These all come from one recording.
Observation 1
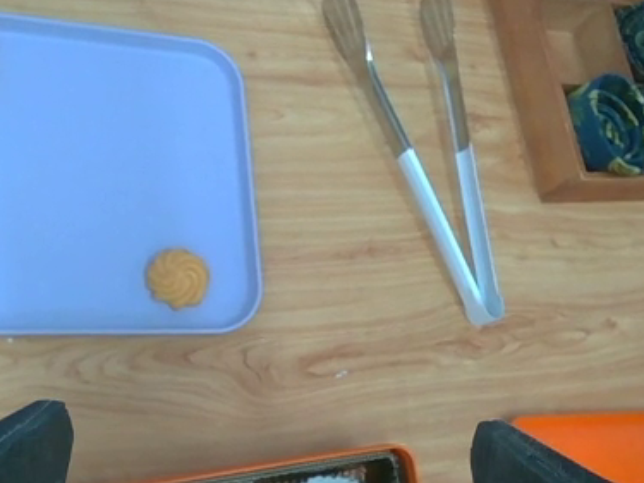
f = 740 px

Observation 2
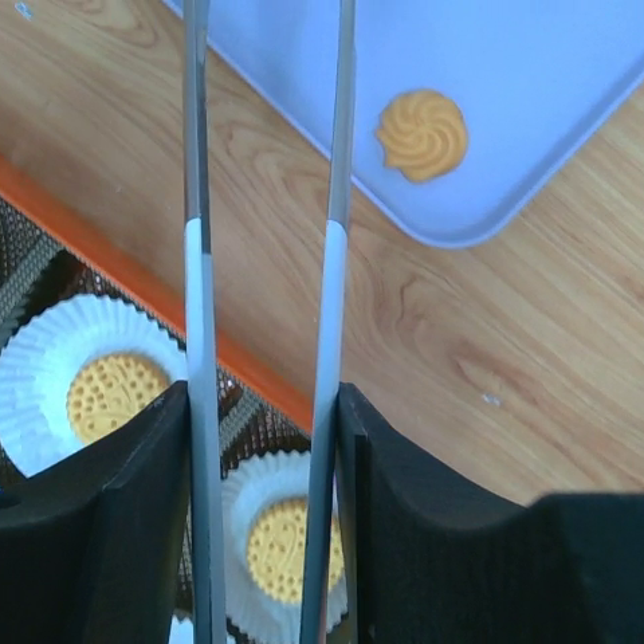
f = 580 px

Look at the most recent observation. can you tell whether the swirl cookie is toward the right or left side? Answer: Right
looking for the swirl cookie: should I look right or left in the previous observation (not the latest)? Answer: Left
